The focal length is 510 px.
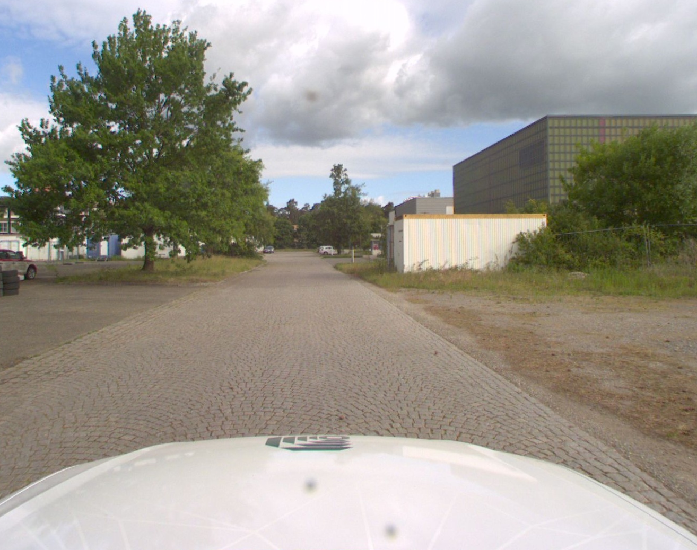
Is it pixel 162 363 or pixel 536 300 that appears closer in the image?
pixel 162 363

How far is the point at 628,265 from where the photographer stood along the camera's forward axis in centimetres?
2073

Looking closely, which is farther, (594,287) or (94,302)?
(594,287)

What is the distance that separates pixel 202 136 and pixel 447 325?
595 inches

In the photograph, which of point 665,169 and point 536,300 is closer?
point 536,300

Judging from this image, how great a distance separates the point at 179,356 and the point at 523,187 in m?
38.5

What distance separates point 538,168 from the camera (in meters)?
38.7

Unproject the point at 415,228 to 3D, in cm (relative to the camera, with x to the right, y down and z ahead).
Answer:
(271, -199, 2215)

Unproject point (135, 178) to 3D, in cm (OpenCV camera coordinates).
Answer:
(-867, -387, 1982)

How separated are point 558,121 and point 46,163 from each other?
107 feet

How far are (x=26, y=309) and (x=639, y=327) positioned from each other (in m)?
13.4

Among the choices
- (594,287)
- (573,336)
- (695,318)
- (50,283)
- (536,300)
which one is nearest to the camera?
(573,336)

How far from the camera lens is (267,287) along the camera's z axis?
65.0 feet

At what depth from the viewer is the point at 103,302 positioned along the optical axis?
14000mm

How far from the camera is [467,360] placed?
23.1 ft

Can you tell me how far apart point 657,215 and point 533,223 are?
4879mm

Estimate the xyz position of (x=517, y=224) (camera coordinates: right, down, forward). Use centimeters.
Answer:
(702, -218, 2248)

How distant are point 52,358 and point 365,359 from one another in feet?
14.4

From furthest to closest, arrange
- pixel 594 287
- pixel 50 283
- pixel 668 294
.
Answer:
1. pixel 50 283
2. pixel 594 287
3. pixel 668 294

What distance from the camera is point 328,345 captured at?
789 cm

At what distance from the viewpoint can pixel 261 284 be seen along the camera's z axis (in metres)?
21.7

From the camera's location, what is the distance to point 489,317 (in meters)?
11.2

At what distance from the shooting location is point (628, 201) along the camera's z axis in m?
23.7
